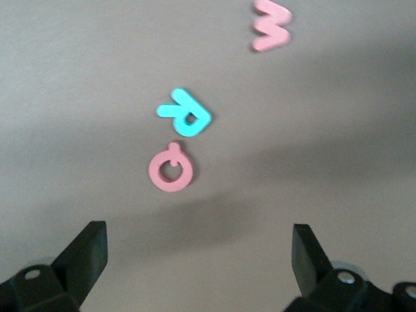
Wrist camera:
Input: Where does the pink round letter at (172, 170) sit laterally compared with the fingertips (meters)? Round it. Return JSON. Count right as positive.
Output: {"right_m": -0.03}
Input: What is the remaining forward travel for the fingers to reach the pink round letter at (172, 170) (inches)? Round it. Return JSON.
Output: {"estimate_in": 3}
